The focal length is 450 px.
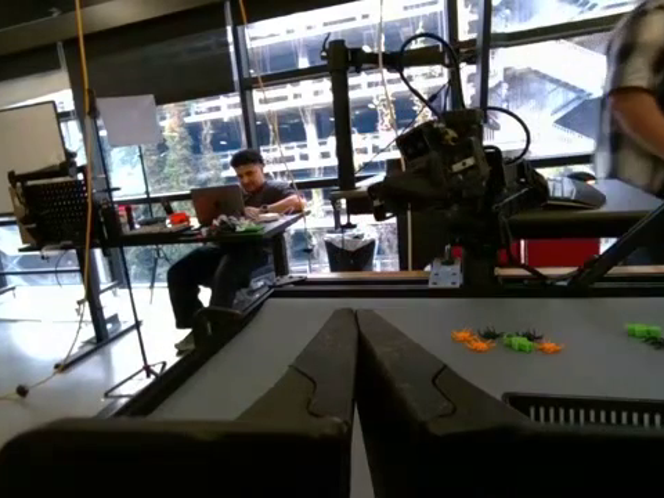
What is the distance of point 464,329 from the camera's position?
62.5cm

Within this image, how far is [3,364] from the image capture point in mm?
2742

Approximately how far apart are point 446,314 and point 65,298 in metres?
3.916

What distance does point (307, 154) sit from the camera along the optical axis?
3224 millimetres

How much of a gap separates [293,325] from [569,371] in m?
0.370

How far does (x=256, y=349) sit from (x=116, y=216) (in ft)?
6.440

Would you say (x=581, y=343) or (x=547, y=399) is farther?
(x=581, y=343)

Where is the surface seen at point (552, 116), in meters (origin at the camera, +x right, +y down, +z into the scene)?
(1.394, -0.839, 2.945)

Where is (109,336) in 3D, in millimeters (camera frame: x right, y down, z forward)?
(-1528, 604, 2964)

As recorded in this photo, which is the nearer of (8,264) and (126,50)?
(126,50)

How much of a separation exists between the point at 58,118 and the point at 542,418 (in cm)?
281.9

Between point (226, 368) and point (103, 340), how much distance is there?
276.3cm

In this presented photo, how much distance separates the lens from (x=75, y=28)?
127.55 inches

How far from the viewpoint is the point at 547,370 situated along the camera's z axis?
507 millimetres

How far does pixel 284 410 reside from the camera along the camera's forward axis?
6.0 centimetres

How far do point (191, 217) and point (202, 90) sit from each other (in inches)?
46.47

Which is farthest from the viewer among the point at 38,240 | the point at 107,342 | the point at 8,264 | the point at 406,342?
the point at 8,264

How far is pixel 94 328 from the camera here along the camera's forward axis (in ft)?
9.459

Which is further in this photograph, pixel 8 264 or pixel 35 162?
pixel 8 264

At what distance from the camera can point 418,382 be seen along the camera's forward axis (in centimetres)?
6.8

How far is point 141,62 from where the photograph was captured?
3.231m

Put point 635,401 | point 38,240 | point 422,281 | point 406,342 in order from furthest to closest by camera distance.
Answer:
point 38,240 → point 422,281 → point 635,401 → point 406,342

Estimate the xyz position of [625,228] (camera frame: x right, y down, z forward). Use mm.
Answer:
(633, -43, 1010)
